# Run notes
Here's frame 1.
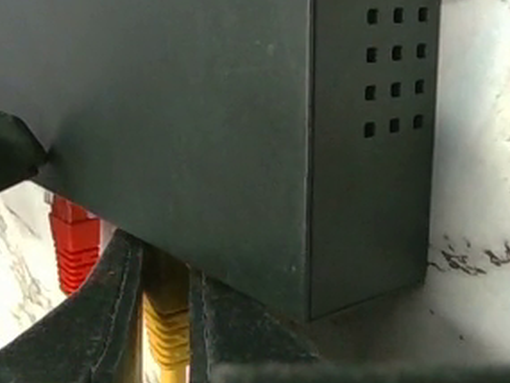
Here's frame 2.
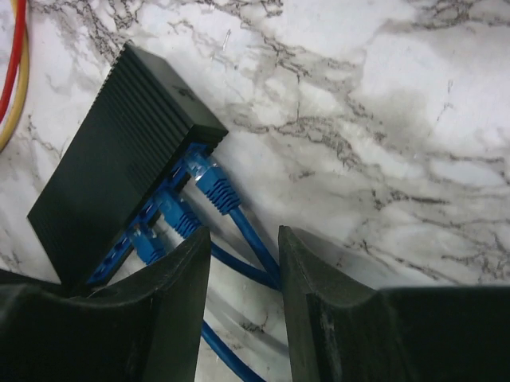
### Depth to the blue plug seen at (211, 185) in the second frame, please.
The depth is 6.0in.

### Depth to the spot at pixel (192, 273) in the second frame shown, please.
4.0in or so.

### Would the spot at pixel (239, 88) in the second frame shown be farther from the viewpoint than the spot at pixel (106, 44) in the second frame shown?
Nope

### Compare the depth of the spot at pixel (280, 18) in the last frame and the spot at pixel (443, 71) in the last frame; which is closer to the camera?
The spot at pixel (443, 71) in the last frame is closer.

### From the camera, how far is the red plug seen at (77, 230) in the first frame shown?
Maybe 6.9in.

